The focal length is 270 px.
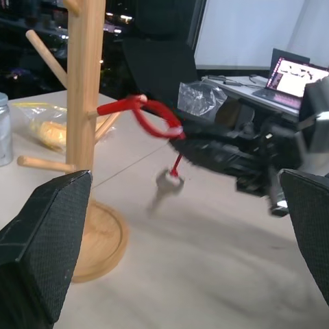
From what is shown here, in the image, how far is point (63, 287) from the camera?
0.242 feet

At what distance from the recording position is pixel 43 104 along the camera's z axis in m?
0.529

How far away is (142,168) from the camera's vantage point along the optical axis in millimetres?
523

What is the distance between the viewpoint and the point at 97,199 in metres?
0.418

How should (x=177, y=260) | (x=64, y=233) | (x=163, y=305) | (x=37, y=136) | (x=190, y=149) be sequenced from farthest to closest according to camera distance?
1. (x=37, y=136)
2. (x=177, y=260)
3. (x=163, y=305)
4. (x=190, y=149)
5. (x=64, y=233)

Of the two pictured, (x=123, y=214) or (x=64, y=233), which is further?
(x=123, y=214)

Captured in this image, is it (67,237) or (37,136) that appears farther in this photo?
(37,136)

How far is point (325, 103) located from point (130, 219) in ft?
0.932

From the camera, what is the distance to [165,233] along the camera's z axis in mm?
378

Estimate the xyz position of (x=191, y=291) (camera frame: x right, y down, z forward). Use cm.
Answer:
(3.0, 14.3, 30.3)

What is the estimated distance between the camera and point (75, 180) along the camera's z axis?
88mm

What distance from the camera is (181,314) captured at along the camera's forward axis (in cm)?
27.6

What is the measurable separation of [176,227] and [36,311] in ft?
1.102

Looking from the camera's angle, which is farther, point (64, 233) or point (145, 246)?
point (145, 246)

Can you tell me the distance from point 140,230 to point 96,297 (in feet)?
0.373

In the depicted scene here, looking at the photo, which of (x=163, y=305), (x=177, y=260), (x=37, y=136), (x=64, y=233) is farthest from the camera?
(x=37, y=136)

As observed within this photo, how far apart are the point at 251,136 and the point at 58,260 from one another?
204 mm

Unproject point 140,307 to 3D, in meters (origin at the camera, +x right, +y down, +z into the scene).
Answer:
(-0.024, 0.148, 0.275)

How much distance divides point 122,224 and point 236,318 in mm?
178

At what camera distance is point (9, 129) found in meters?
0.447

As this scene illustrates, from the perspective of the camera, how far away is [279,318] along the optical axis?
0.959 feet

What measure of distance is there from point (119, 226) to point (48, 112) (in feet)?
1.016

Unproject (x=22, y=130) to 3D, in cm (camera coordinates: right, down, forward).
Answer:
(-29.7, -7.2, 55.9)
